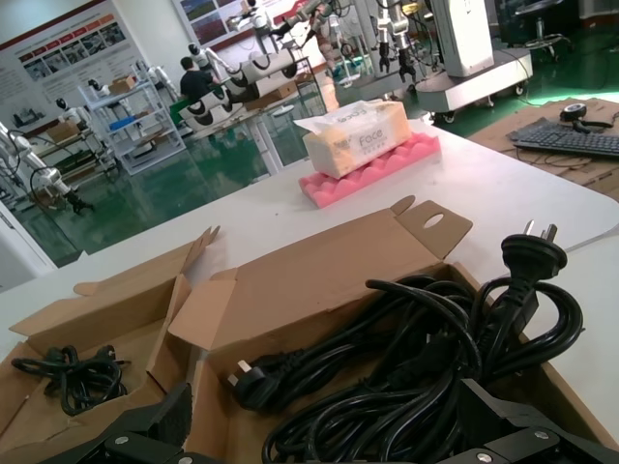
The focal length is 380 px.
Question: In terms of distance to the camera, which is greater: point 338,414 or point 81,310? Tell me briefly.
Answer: As for point 338,414 and point 81,310, the farther away is point 81,310.

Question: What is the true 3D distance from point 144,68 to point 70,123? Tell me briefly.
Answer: Straight-line distance, point 144,68 to point 70,123: 56.1 in.

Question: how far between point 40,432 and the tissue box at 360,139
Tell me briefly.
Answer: distance from point 40,432 to the tissue box at 360,139 is roughly 22.1 in

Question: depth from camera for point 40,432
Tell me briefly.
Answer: Point 40,432 appears at a camera distance of 16.3 in.

